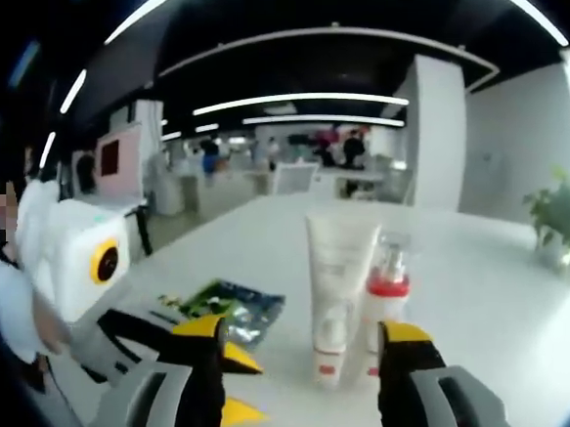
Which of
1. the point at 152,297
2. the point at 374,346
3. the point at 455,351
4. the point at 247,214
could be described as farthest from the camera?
the point at 247,214

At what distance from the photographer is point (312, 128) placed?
3682 millimetres

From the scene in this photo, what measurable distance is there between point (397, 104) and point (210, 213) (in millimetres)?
3730

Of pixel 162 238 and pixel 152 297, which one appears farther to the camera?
pixel 162 238

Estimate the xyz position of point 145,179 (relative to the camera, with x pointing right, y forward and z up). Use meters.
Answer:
(-2.512, 3.078, 0.642)

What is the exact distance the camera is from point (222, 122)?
3917 mm

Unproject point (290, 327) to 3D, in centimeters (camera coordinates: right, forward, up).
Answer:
(0.6, 26.6, -16.3)

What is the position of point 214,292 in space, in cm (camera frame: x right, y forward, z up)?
(-13.0, 34.2, -14.0)

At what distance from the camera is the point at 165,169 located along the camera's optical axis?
120.22 inches

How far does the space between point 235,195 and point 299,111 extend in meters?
2.174

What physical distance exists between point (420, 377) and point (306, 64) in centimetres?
397.8

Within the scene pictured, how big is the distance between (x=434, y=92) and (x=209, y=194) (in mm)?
3409

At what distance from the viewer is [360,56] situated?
2555 mm

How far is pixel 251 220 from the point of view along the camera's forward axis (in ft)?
2.475

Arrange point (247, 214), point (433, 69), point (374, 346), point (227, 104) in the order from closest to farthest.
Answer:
1. point (374, 346)
2. point (247, 214)
3. point (433, 69)
4. point (227, 104)

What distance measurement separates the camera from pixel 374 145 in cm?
345.5

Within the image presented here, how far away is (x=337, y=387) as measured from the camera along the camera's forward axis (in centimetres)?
16.5

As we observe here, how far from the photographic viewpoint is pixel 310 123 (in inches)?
144.25

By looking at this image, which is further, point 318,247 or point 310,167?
point 310,167

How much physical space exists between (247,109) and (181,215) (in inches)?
93.36

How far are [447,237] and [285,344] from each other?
2.061 feet

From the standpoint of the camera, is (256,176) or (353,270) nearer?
(353,270)

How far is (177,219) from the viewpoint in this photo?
114.86 inches
